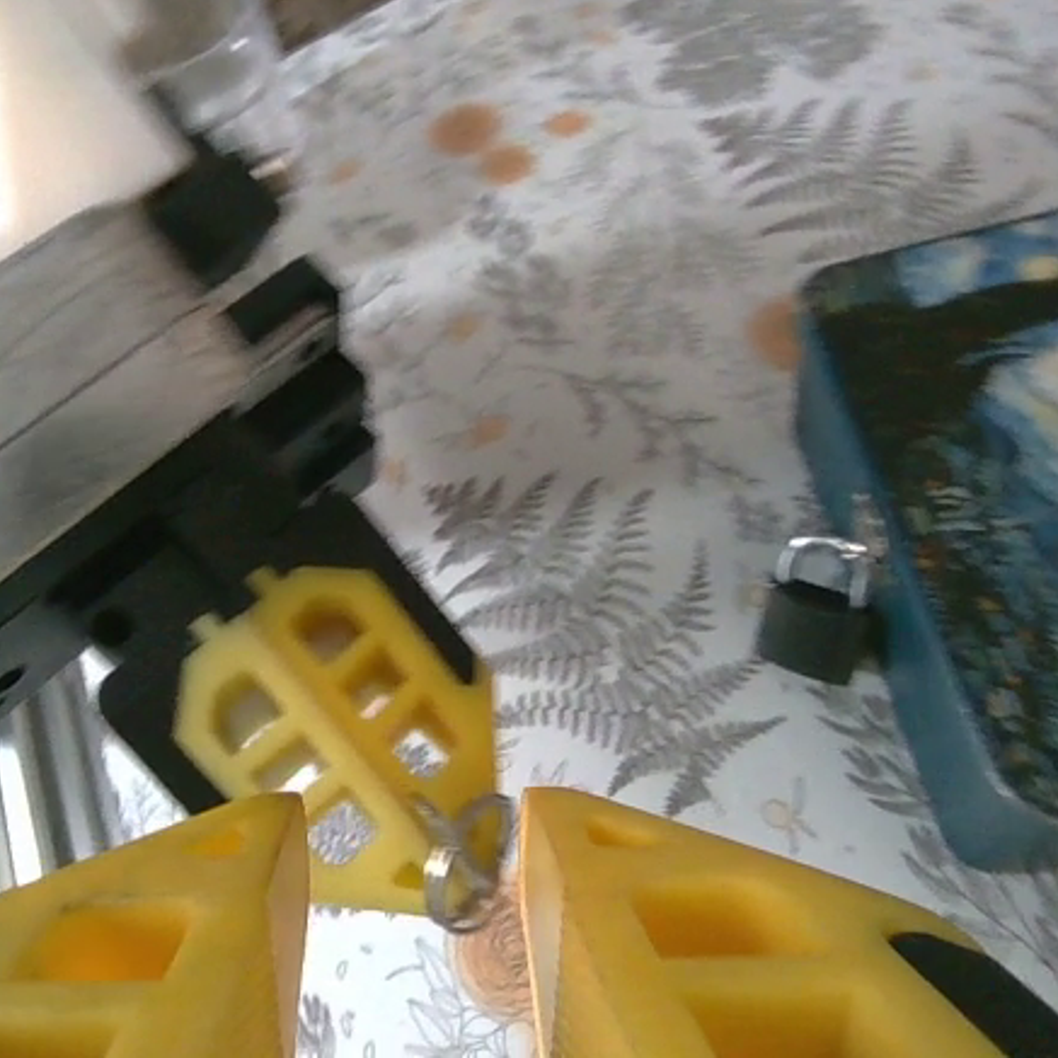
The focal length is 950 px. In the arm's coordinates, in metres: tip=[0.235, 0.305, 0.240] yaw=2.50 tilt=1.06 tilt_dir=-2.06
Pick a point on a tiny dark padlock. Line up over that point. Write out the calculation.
Tiny dark padlock: pixel (819, 611)
Where the gripper would land: (608, 1019)
Error right in the image ~ 0.080 m
Error up in the image ~ 0.105 m
Image right, in the arm's axes = (cos(yaw), sin(yaw)) = (cos(2.50), sin(2.50)) = (-0.801, 0.598)
Image up, in the arm's axes = (-sin(yaw), cos(yaw)) = (-0.598, -0.801)
Move = error right * image right + error up * image up = 0.080 * (-0.801, 0.598) + 0.105 * (-0.598, -0.801) = (-0.127, -0.036) m
Goal = tip + move = (0.235, 0.305) + (-0.127, -0.036) = (0.108, 0.269) m
Distance to move = sqrt((-0.127)**2 + (-0.036)**2) = 0.132 m
Already lined up (within 0.02 m)? 0.132 >= 0.02, so no
